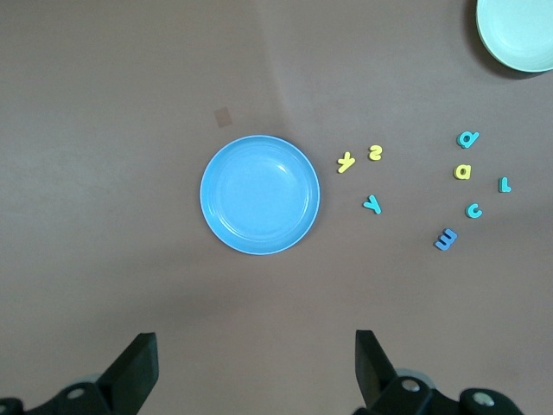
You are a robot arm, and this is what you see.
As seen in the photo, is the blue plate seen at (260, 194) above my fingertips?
Yes.

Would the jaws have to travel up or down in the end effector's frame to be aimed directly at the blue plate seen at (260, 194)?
Up.

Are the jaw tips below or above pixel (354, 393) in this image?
Above.

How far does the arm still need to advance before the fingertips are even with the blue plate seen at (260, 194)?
41.2 cm.

